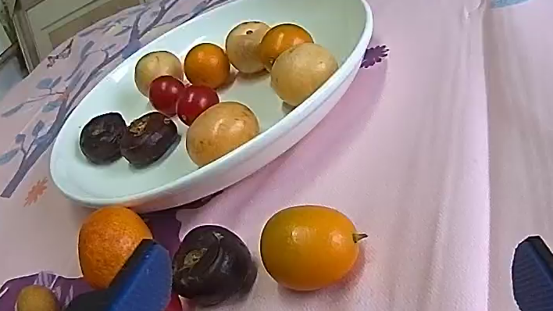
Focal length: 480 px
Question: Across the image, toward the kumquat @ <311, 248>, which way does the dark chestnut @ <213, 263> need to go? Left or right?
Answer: Right

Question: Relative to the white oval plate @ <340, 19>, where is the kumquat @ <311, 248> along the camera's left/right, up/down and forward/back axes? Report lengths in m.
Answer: 0.011 m left, 0.121 m down, 0.164 m back

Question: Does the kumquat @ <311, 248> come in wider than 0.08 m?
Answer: No

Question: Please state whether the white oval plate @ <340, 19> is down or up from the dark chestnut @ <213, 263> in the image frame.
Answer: Up

